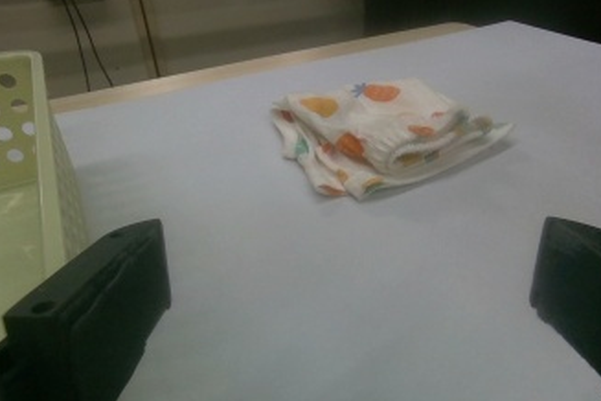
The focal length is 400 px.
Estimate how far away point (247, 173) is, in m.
0.285
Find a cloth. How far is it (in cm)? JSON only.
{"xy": [375, 135], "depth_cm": 26.8}
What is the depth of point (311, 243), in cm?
22.9
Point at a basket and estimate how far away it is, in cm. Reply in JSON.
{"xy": [0, 217], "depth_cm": 24.4}
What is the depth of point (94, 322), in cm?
6.5
